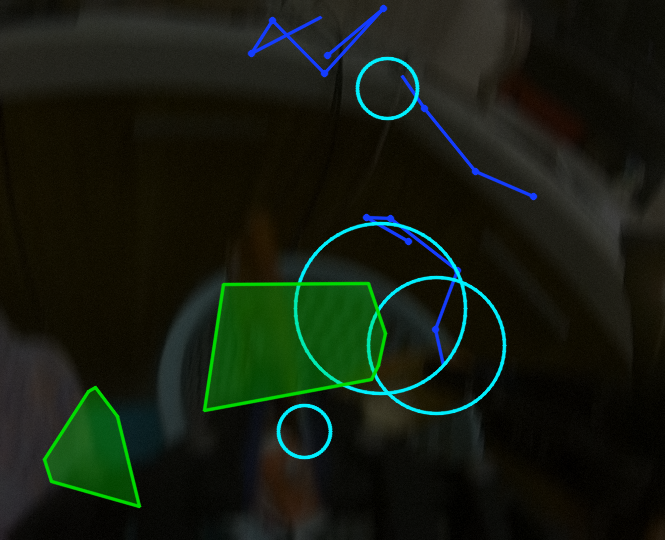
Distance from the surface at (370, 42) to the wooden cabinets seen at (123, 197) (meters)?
0.785
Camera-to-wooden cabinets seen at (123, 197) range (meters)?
0.331
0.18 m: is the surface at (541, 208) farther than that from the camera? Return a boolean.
true
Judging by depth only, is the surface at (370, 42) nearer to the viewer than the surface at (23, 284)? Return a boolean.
false
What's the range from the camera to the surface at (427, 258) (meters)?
0.460
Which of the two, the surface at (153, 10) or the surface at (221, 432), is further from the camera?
surface at (153, 10)
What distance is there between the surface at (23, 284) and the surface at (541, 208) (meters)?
0.575
